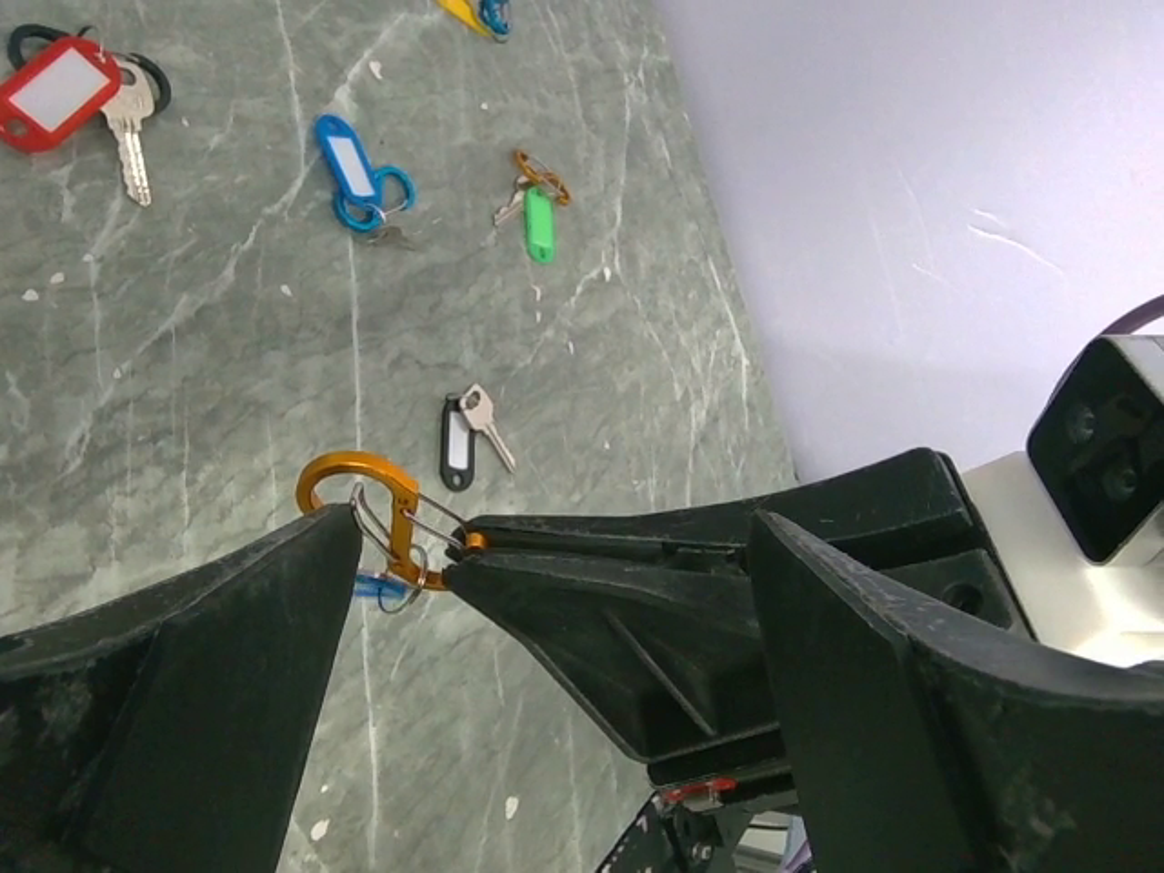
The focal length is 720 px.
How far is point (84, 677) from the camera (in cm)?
7.0
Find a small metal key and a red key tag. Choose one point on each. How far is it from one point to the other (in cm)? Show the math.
Small metal key: at (131, 104), depth ~ 26.6 cm
Red key tag: at (70, 80), depth ~ 24.8 cm
Gap in the image plane ~ 1.0 cm
Depth gap = 26.6 - 24.8 = 1.8 cm
Total distance = sqrt(gap in the image plane**2 + depth gap**2) = sqrt(1.0**2 + 1.8**2) = 2.1 cm
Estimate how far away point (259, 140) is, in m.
0.31
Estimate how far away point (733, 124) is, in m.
0.67
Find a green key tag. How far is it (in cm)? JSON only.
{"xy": [539, 208], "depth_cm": 44.5}
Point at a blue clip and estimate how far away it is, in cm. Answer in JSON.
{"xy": [357, 204], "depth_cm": 33.3}
